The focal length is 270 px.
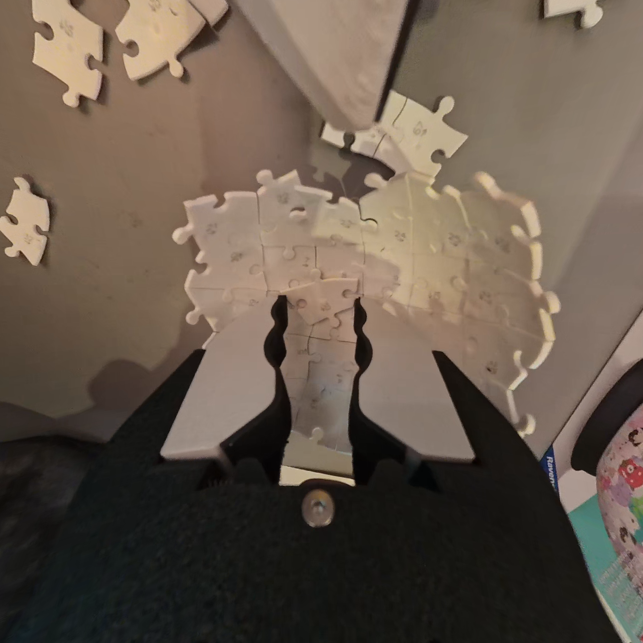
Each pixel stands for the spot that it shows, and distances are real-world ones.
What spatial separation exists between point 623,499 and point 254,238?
0.221 metres

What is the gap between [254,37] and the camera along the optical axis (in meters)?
0.110

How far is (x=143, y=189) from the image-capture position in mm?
137

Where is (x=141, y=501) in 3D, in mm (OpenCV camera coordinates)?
(-35, 35, 53)

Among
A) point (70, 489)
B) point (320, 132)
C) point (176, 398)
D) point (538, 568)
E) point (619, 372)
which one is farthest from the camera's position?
point (70, 489)

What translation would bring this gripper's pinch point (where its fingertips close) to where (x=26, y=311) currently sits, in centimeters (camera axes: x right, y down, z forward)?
(-18.8, 0.4, 3.0)

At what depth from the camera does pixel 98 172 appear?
0.135 meters

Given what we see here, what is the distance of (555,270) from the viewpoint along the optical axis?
138 mm

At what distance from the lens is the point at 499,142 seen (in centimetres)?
11.8

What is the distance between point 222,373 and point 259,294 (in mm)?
53

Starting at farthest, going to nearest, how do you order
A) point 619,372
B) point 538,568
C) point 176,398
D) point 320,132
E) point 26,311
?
point 26,311 > point 619,372 > point 320,132 > point 176,398 > point 538,568

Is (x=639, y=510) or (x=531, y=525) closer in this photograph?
(x=531, y=525)

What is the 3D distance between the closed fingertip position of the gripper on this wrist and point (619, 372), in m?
0.171

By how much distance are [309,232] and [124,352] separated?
0.511 feet

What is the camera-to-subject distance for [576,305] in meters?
0.145

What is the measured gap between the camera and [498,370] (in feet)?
0.290

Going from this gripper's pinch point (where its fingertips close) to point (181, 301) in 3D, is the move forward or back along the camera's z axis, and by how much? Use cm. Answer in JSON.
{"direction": "forward", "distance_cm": 1.9}

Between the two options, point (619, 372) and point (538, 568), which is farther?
point (619, 372)

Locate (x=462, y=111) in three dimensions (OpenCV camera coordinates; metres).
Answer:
(0.060, -0.089, 0.114)

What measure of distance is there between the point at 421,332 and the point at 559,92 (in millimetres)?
111

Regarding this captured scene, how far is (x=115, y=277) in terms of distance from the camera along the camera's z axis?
0.159m

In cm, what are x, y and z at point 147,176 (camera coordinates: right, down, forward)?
(-8.7, -7.2, 13.5)

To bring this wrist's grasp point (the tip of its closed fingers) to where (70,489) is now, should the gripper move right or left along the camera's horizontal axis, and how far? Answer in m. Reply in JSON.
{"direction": "left", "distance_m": 0.181}

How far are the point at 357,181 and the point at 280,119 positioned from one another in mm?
43

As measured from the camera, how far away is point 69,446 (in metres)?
0.212

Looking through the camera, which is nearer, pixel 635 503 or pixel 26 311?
pixel 635 503

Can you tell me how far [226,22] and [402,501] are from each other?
17.3cm
